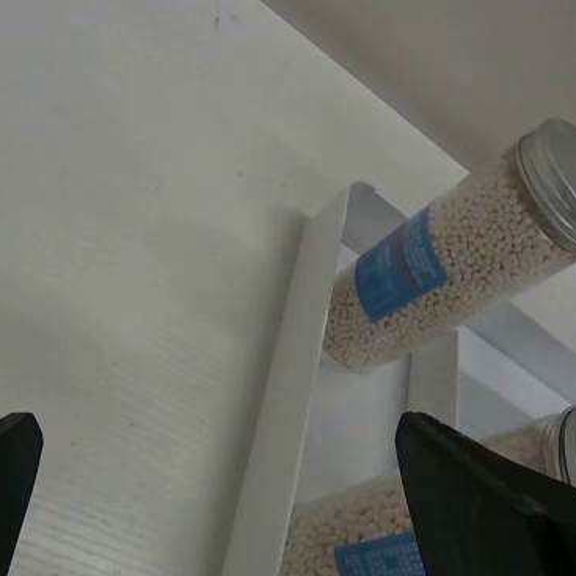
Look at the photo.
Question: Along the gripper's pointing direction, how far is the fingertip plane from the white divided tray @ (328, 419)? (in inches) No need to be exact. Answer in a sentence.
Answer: Projected onto the approach axis, the distance from the fingertips to the white divided tray @ (328, 419) comes to 4 inches.

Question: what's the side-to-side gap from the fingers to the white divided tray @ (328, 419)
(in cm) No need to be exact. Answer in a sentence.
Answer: The lateral offset of the white divided tray @ (328, 419) from the gripper fingertips is 5 centimetres right.

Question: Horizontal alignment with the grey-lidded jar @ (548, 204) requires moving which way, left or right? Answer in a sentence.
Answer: From the hand's current position, the grey-lidded jar @ (548, 204) is to the right.

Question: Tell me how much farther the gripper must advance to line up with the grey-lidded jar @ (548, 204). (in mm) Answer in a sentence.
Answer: Moving straight along its axis, the tool tip reaches the level of the grey-lidded jar @ (548, 204) after 117 millimetres.

